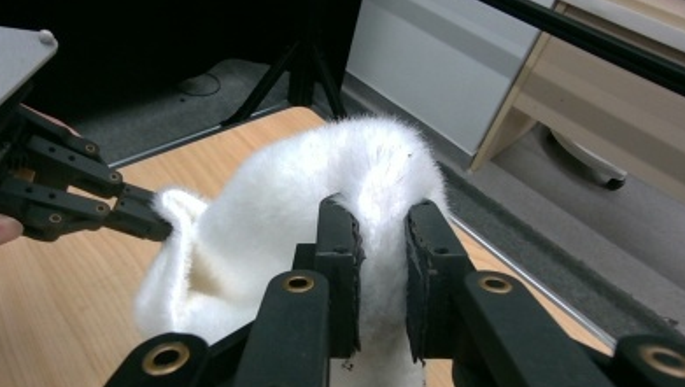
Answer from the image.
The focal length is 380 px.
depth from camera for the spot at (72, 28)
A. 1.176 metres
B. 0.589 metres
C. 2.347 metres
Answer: A. 1.176 metres
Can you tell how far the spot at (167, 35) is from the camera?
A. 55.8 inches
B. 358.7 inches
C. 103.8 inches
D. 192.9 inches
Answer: A. 55.8 inches
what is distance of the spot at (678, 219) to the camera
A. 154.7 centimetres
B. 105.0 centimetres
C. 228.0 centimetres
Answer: A. 154.7 centimetres
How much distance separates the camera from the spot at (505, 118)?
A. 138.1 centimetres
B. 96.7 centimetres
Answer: A. 138.1 centimetres
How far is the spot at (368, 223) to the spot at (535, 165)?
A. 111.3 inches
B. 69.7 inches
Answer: B. 69.7 inches
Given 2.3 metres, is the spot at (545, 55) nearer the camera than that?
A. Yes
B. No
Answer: A. Yes
